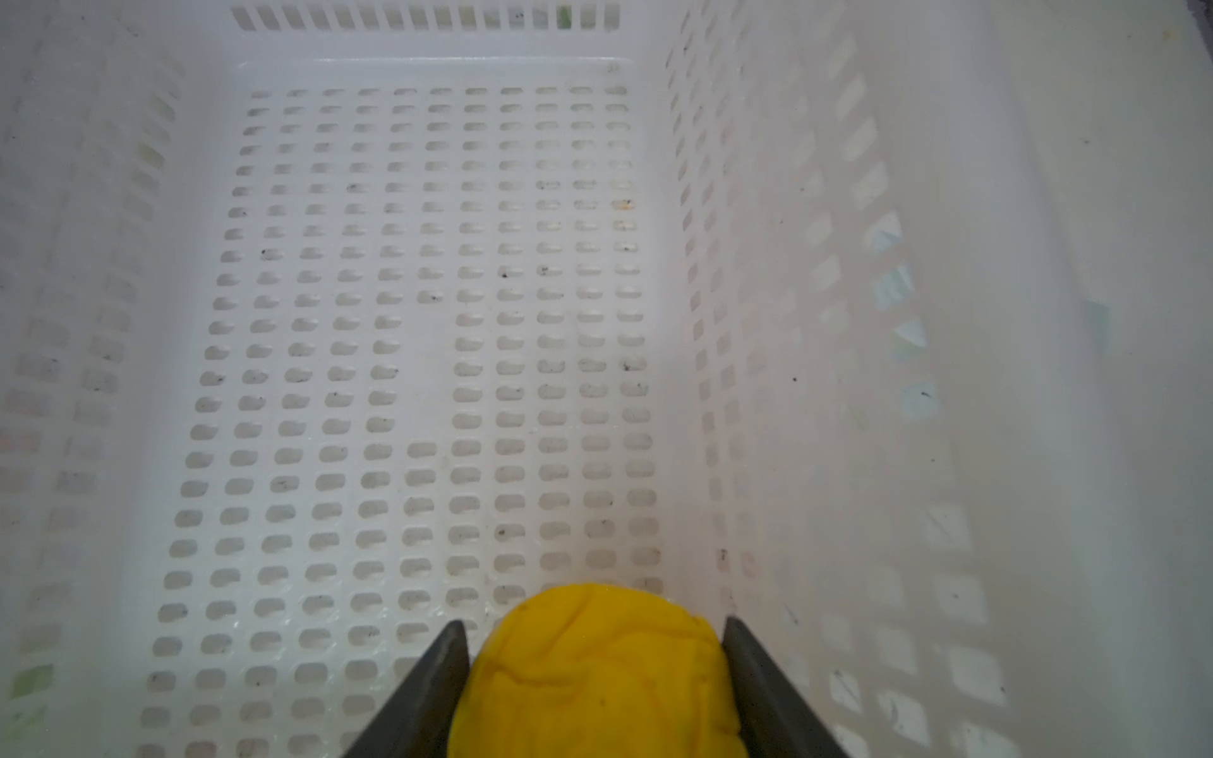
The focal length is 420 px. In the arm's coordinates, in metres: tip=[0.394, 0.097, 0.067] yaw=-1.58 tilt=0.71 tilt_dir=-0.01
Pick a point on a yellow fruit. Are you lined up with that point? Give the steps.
Yellow fruit: at (598, 675)
Where the gripper would land if lowered straight down: (589, 645)
Offset right in the image ≈ 0.001 m
Offset up in the image ≈ 0.001 m
Image right, in the arm's axes = (cos(yaw), sin(yaw)) = (cos(-1.58), sin(-1.58)) = (-0.009, -1.000)
Image up, in the arm's axes = (-sin(yaw), cos(yaw)) = (1.000, -0.009)
Move = offset right × image right + offset up × image up = 0.001 × (-0.009, -1.000) + 0.001 × (1.000, -0.009) = (0.001, -0.001) m
New position = tip + move = (0.394, 0.097) + (0.001, -0.001) = (0.395, 0.096) m
Length of the move = √(0.001² + (-0.001)²) = 0.001 m
Lined up (within 0.02 m)? 0.001 < 0.02, so yes
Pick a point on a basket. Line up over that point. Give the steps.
Basket: at (427, 295)
Where the gripper would land if lowered straight down: (589, 645)
Offset right in the image ≈ -0.064 m
Offset up in the image ≈ 0.104 m
Image right, in the arm's axes = (cos(yaw), sin(yaw)) = (cos(-1.58), sin(-1.58)) = (-0.009, -1.000)
Image up, in the arm's axes = (-sin(yaw), cos(yaw)) = (1.000, -0.009)
Move = offset right × image right + offset up × image up = -0.064 × (-0.009, -1.000) + 0.104 × (1.000, -0.009) = (0.105, 0.063) m
New position = tip + move = (0.394, 0.097) + (0.105, 0.063) = (0.499, 0.160) m
Length of the move = √(0.105² + 0.063²) = 0.122 m
Already lined up (within 0.02 m)? 0.122 ≥ 0.02, so no
